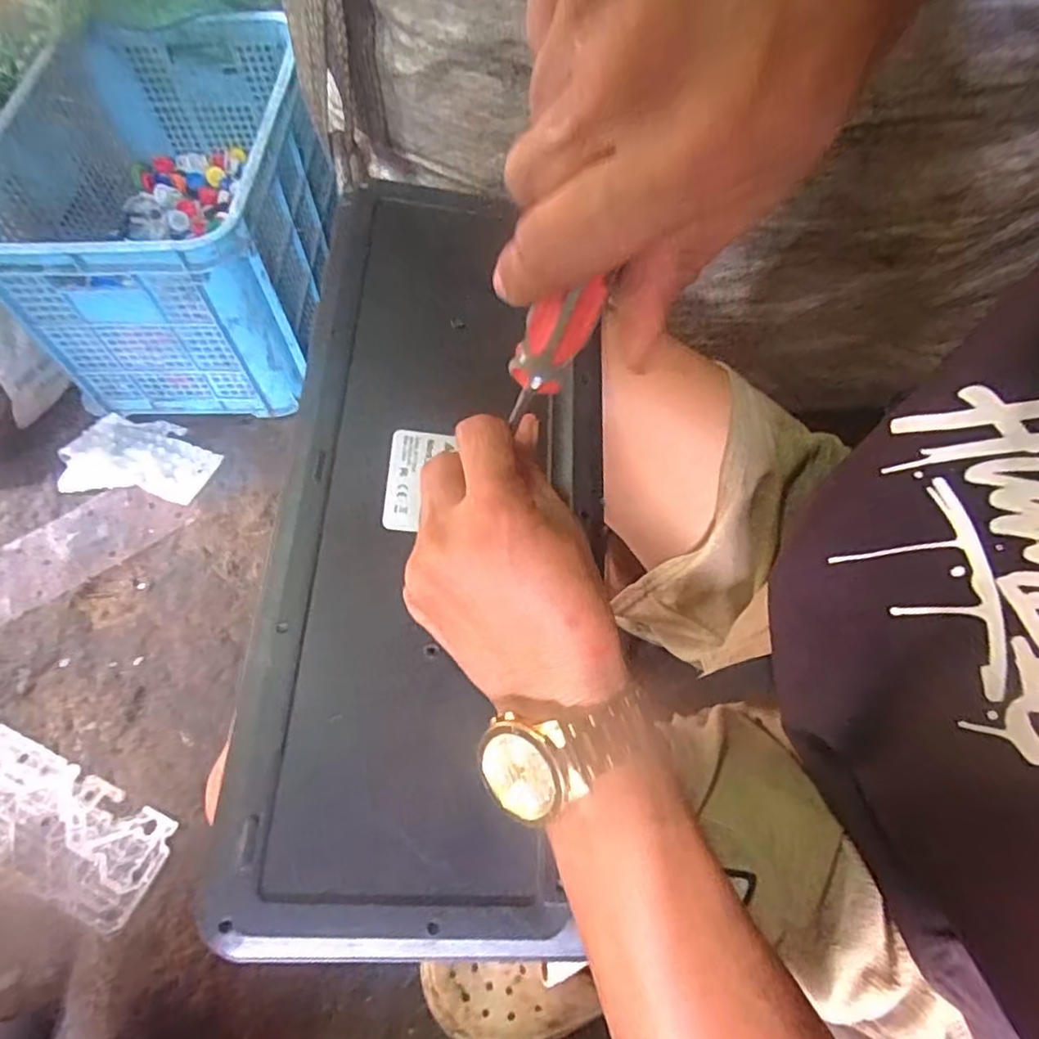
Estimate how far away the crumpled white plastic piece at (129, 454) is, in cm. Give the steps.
Edge pixels: (59, 450), (219, 467)
Physical size ~ 23.1 cm
Size in the image = sqrt((219 - 59)**2 + (467 - 450)**2) = 161 px
Focal length ~ 650 px
Depth = focal length * physical size / size in the image = 650 * 23.1 / 161 = 93.3 cm
